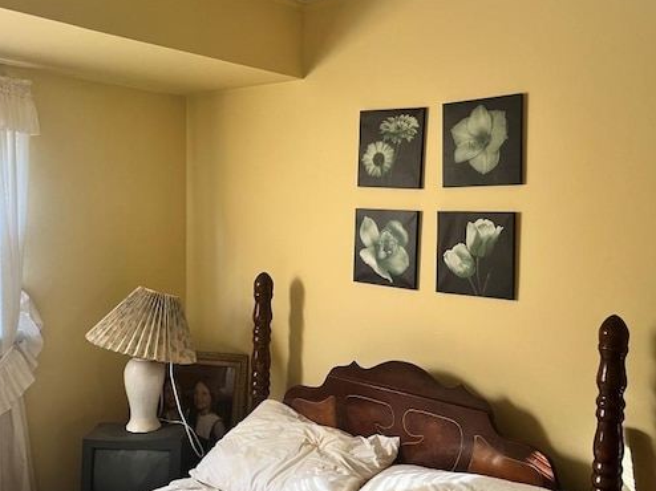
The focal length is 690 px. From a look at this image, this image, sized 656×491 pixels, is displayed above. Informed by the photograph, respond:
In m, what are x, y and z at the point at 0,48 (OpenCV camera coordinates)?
(-1.13, -0.68, 2.45)

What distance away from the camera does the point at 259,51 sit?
8.93 ft

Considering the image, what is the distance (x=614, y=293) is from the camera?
82.3 inches

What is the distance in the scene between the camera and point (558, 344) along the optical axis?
7.25ft

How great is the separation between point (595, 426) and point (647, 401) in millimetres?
186

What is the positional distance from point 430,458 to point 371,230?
0.87 m

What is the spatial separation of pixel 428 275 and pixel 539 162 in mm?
580

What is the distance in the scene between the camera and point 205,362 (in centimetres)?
306

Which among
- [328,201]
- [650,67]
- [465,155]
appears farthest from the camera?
[328,201]

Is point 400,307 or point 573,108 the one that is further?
point 400,307

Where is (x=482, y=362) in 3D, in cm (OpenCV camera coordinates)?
(54, 41, 239)

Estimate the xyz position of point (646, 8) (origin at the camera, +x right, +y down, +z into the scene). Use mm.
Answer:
(943, -703, 2007)

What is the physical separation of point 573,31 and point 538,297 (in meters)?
0.86

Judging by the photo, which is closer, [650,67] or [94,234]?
[650,67]

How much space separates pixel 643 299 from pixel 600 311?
135mm

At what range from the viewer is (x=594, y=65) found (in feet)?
6.92

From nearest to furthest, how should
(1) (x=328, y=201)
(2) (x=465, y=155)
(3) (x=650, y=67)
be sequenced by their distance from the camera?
(3) (x=650, y=67), (2) (x=465, y=155), (1) (x=328, y=201)

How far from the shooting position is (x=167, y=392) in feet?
9.91

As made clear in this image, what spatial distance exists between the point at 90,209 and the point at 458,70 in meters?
1.65

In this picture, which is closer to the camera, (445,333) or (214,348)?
(445,333)

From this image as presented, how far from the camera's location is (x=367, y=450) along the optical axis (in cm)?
238

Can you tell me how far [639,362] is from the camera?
6.71 feet

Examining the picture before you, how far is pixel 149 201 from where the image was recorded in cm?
323
